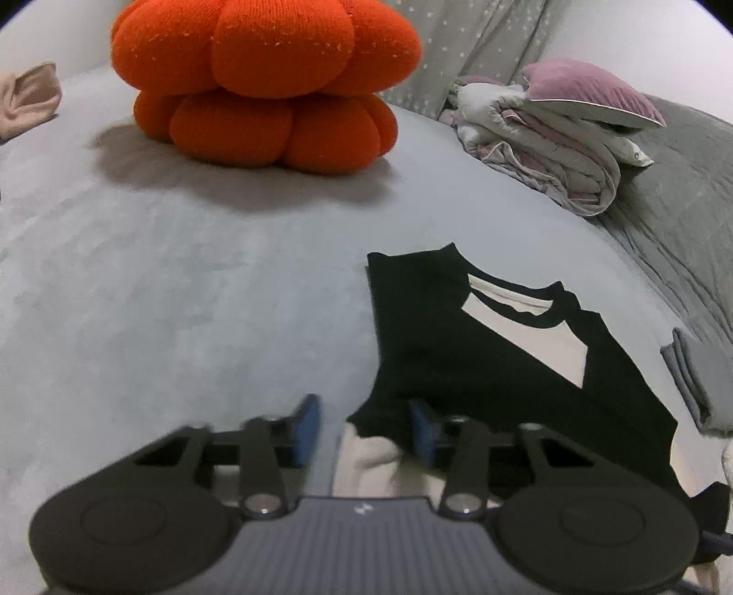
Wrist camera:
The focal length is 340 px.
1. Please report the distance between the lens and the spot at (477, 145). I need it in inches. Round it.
About 33 inches.
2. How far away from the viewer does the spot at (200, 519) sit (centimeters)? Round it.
That's 5 centimeters.
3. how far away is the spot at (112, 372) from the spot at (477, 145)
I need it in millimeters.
approx 991 millimeters
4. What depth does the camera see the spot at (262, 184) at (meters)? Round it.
Approximately 0.31 meters.
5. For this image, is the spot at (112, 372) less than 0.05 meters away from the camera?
no
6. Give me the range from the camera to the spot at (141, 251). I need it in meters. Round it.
Close to 0.19 meters.
